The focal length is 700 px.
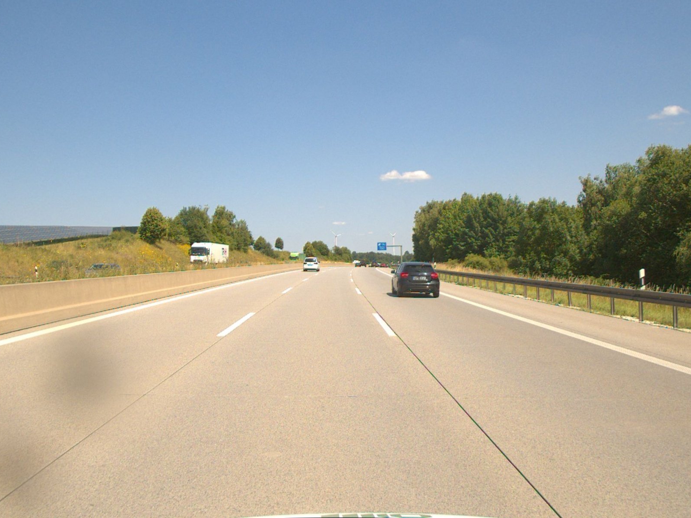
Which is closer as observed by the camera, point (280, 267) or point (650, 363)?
point (650, 363)

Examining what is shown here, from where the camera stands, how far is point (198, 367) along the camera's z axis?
9.84m

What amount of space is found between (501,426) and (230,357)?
542cm

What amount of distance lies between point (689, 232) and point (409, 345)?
109 feet

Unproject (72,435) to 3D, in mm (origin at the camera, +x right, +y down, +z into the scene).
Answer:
(-2357, 1452, 6014)

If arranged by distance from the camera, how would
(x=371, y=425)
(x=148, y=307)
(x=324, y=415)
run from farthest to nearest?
(x=148, y=307)
(x=324, y=415)
(x=371, y=425)

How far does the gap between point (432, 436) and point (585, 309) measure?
17578mm

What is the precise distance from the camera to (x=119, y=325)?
1565cm

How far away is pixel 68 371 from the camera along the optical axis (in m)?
9.27

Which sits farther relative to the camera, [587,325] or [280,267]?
[280,267]

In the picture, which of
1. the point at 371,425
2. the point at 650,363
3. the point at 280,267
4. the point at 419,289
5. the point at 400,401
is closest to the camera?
the point at 371,425

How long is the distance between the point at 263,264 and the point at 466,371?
53.5m

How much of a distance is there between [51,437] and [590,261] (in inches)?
2277

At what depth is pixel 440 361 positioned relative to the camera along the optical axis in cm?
1063

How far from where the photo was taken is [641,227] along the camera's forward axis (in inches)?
1832

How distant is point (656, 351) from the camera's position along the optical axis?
39.9 ft

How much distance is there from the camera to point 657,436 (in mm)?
6209

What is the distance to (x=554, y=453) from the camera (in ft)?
18.0

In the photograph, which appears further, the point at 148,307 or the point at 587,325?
the point at 148,307

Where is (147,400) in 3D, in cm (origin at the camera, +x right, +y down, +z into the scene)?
(-212, 144, 745)

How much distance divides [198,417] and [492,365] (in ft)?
16.5

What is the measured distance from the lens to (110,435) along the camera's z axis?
5998mm

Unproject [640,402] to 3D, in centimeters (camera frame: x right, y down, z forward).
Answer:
(323, 150, 769)
